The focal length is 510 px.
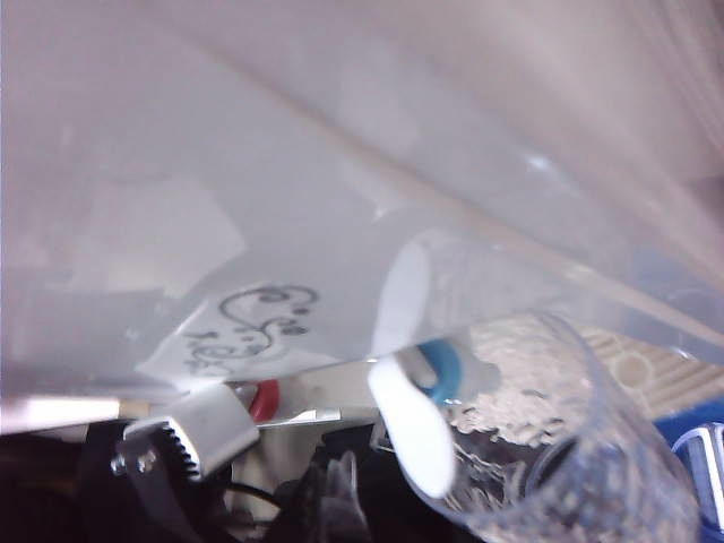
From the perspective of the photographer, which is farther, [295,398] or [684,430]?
[684,430]

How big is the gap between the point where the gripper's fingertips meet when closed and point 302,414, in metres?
0.177

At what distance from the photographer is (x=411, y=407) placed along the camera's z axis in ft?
0.492

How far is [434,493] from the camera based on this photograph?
135 millimetres

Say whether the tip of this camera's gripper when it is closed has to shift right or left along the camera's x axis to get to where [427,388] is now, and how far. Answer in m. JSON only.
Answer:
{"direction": "right", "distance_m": 0.028}

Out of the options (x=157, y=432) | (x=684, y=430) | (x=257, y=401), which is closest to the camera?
(x=157, y=432)

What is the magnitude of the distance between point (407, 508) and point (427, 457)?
0.071 metres

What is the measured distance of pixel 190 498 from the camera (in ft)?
0.508

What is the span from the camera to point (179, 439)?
6.14 inches

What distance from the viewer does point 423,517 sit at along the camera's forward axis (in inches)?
7.97

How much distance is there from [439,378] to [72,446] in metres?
1.330

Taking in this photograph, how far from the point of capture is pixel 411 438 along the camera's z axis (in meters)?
0.147

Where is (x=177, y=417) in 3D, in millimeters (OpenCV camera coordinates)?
(-57, 44, 155)

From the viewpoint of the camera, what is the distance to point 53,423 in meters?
0.496

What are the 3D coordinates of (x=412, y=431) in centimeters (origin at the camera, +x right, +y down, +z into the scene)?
(1.3, 4.6, 14.7)

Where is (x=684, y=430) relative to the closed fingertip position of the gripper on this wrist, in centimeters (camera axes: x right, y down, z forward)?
(19.3, 5.6, 20.5)

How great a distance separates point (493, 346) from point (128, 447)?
0.424 ft

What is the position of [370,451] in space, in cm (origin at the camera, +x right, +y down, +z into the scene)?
(0.1, 7.8, 22.1)

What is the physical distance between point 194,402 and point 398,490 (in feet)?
0.286

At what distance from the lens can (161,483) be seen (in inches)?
6.14

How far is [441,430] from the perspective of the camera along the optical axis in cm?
14.0

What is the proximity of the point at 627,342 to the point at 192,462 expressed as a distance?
26.6 cm

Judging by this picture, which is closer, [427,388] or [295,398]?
[427,388]

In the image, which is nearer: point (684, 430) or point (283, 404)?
point (283, 404)

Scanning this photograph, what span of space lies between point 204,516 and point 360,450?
0.084 metres

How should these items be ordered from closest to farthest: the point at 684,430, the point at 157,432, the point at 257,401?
1. the point at 157,432
2. the point at 257,401
3. the point at 684,430
